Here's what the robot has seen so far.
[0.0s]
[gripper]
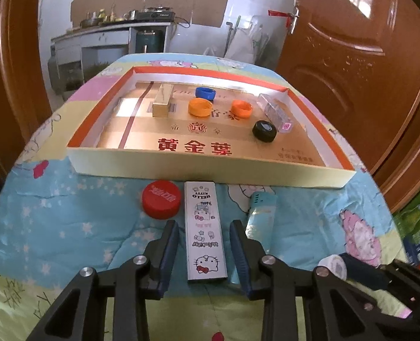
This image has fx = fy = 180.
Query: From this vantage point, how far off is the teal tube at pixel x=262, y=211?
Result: Approximately 13.6 cm
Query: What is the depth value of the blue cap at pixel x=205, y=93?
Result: Approximately 24.5 cm
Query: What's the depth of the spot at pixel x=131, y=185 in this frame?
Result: Approximately 14.2 cm
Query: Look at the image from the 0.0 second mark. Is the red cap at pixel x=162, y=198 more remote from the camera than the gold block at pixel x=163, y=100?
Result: No
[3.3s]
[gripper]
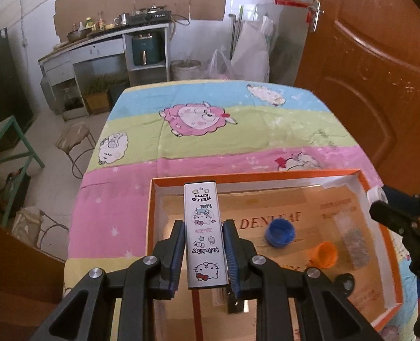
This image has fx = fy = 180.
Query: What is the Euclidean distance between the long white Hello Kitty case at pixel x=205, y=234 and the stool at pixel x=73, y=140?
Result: Approximately 108.4 cm
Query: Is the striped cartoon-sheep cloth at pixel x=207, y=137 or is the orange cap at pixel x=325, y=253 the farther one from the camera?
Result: The striped cartoon-sheep cloth
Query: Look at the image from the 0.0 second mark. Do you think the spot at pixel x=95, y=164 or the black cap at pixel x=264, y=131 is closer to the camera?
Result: The spot at pixel x=95, y=164
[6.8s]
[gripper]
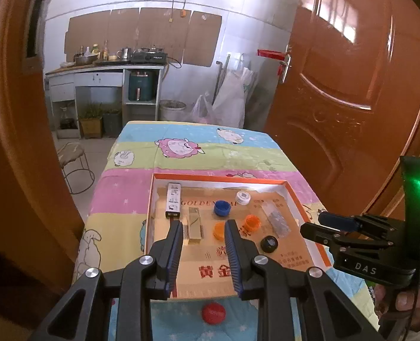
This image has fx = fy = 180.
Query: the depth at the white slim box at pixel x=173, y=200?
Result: Approximately 31.4 cm
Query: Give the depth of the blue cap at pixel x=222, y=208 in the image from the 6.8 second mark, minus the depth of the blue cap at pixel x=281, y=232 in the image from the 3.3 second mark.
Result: 15.3 cm
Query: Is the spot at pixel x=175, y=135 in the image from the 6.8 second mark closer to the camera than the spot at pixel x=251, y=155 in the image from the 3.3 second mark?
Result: No
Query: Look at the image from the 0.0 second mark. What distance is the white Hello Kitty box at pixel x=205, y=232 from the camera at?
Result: Approximately 11.7 cm
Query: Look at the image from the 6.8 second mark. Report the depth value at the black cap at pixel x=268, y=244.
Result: Approximately 27.5 cm
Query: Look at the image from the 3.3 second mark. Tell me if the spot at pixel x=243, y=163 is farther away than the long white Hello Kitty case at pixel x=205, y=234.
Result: Yes
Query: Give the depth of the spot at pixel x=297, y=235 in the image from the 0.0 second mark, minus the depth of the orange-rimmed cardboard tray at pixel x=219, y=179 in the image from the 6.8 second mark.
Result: -23.4 cm
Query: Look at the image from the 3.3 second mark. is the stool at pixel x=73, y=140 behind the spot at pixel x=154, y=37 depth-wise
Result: No
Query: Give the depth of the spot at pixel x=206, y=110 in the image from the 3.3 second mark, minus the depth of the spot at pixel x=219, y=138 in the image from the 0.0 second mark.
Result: 13.3 cm
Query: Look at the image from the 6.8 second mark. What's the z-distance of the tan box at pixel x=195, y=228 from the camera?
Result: Approximately 26.7 cm
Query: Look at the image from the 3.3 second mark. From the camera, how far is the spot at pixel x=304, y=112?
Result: Approximately 36.8 cm
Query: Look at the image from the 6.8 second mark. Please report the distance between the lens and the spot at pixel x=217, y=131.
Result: Approximately 62.0 cm
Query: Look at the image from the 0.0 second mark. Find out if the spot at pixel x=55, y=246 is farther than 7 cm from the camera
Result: Yes
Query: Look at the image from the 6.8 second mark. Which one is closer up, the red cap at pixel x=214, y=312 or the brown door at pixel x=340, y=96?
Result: The red cap
